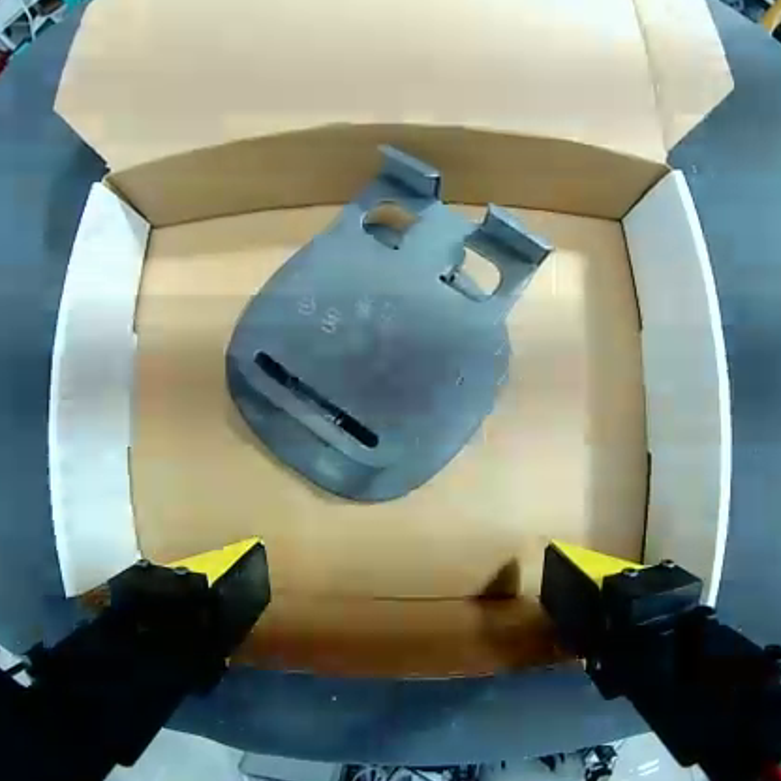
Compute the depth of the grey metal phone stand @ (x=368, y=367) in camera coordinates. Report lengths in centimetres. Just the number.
10.1
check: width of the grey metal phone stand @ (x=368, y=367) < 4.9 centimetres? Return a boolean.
false
